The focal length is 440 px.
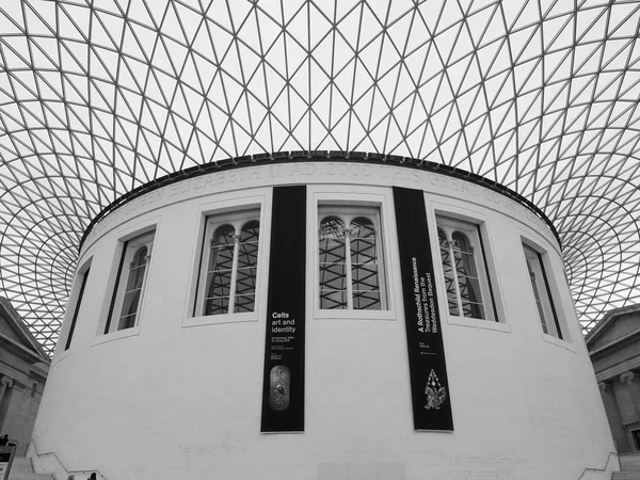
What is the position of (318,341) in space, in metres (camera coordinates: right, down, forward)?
(-0.06, 3.94, 17.17)

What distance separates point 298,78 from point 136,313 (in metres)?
15.5

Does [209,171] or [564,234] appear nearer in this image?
[209,171]

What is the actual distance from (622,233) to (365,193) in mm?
32795

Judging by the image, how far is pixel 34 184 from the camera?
3538cm

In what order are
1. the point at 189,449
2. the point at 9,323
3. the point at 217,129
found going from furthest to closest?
1. the point at 9,323
2. the point at 217,129
3. the point at 189,449

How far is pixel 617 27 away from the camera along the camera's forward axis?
2411cm

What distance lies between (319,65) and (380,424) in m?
19.0

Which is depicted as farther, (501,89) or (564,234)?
(564,234)

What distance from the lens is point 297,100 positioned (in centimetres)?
2634

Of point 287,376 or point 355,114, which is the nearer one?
point 287,376

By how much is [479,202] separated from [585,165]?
54.2ft

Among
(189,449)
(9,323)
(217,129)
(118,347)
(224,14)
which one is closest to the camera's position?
(189,449)

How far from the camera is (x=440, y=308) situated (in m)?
18.3

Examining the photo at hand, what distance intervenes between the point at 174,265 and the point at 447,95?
1835 cm

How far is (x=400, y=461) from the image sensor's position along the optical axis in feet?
50.3

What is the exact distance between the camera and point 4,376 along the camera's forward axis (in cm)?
3797

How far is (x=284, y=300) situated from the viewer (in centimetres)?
1791

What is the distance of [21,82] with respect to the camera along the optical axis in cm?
2766

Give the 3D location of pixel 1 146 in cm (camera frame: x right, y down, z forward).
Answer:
(-2320, -680, 3234)

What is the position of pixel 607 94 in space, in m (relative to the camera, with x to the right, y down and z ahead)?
(18.21, -9.22, 28.11)

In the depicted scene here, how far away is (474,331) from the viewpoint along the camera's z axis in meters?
18.4

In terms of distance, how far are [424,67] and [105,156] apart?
2226 cm
